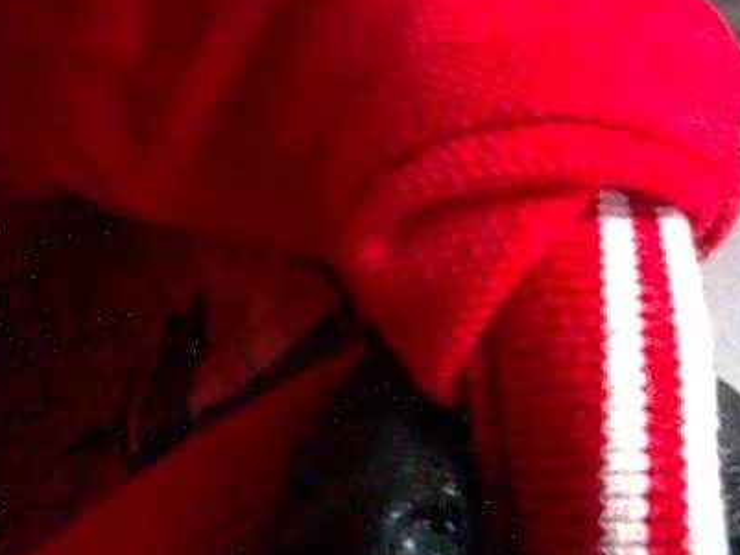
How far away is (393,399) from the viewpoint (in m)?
0.07

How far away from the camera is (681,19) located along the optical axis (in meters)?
0.06

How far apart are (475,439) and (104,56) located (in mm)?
84

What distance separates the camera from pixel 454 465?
2.42 inches

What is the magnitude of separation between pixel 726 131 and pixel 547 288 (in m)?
0.02

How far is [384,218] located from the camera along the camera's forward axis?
0.06m

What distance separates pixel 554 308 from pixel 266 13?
0.157 ft

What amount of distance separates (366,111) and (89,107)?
0.07 m

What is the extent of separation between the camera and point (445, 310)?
6.0cm

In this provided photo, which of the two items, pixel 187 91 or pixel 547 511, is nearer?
pixel 547 511

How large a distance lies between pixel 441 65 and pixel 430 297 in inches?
0.76

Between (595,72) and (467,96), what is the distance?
1.1 cm

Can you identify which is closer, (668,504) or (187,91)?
(668,504)

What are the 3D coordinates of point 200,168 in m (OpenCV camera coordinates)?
(-0.023, -0.015, 0.104)

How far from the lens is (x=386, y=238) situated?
0.06 metres

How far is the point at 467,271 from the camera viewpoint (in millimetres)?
59

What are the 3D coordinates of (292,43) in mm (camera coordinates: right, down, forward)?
(-8, -24, 77)

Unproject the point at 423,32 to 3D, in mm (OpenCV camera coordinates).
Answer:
(5, -21, 63)

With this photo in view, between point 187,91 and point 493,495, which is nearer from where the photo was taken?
point 493,495

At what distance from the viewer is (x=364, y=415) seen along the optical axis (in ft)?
0.21

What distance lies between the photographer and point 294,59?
0.250 feet
